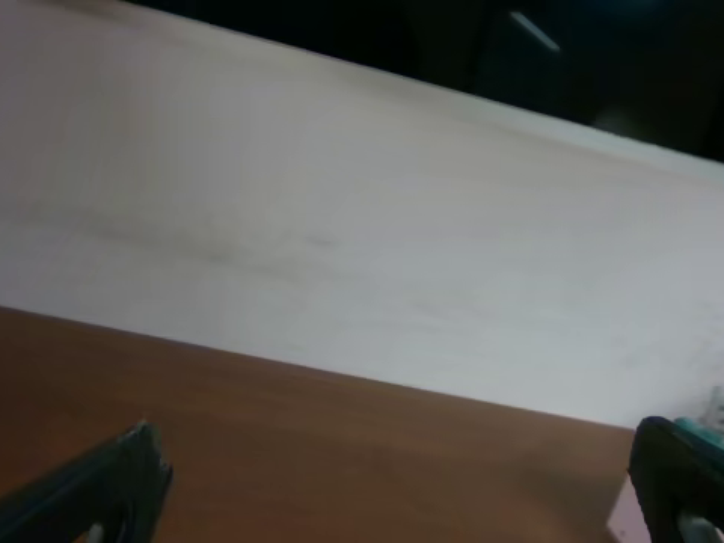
Q: Estimate, in the real 3D scene, the distance from the surface at (153, 439) to the surface at (587, 382).
[a] 97.1 centimeters
[b] 68.7 centimeters
[c] 48.6 centimeters
A: b
Q: What's the depth of the surface at (664, 236) in this frame?
[a] 33.7 centimeters
[b] 204.7 centimeters
[c] 112.2 centimeters
[d] 61.5 centimeters
A: d
Q: Depth of the surface at (297, 420) from the viewer?
[a] 53.6 centimeters
[b] 31.9 centimeters
A: a
Q: I'd like to know the distance between the surface at (664, 236) and the surface at (160, 148).
[a] 104.0 centimeters
[b] 64.6 centimeters
[c] 40.2 centimeters
A: b
Q: What's the camera's distance to the surface at (160, 148)?
[a] 60.2 centimeters
[b] 35.7 centimeters
A: a
